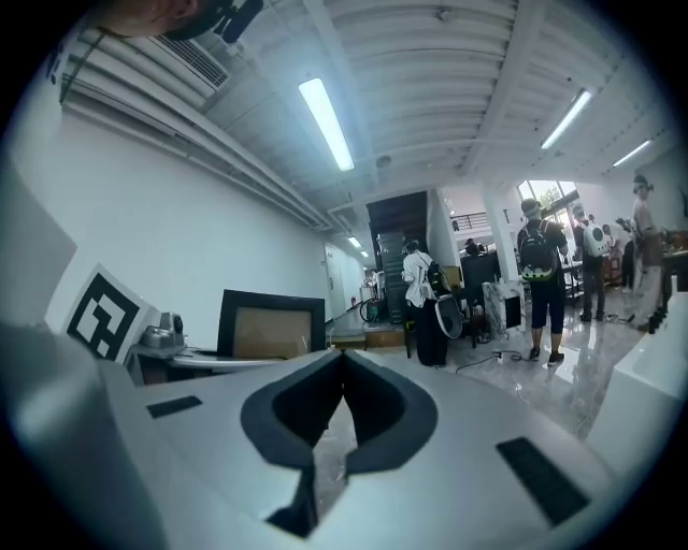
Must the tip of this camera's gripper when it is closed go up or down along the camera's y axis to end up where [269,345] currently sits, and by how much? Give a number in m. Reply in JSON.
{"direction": "down", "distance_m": 0.021}

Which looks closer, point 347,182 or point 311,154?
point 311,154

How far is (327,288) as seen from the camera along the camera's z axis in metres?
3.931

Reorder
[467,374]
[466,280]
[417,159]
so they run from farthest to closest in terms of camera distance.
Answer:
[466,280]
[417,159]
[467,374]

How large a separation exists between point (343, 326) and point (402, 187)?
297.2 cm

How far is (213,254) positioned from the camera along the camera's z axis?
1.352m

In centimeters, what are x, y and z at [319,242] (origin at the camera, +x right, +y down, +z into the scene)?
(-55.6, -76.2, 393.6)

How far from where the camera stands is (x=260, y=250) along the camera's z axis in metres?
2.017

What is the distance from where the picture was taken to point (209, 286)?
1.263 meters

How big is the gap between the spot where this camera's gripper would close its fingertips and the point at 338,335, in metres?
2.901

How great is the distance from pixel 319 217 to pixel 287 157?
1.296 m

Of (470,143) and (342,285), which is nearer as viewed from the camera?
(470,143)

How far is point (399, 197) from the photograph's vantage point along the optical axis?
9.590 ft

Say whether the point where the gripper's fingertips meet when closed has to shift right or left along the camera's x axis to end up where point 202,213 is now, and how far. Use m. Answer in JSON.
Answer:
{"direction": "left", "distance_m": 1.375}

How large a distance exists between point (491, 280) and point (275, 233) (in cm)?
367.1

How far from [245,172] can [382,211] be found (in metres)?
2.571

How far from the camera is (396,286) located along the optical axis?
9.062 feet

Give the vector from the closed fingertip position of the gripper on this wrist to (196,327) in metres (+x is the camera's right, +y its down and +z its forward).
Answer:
(-1.236, 0.408, 0.958)

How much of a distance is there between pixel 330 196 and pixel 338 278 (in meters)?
2.467

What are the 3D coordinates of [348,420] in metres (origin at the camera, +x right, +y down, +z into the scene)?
(0.053, 1.197, 1.044)

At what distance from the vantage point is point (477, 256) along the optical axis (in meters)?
2.341

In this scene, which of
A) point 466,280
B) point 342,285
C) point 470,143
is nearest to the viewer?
point 470,143

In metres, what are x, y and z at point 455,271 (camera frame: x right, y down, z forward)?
(1.762, -0.028, 2.231)

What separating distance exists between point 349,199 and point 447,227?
6.057 feet

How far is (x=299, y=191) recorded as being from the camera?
8.465ft

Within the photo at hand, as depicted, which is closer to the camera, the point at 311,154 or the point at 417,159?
the point at 311,154

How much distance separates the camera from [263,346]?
0.147 metres
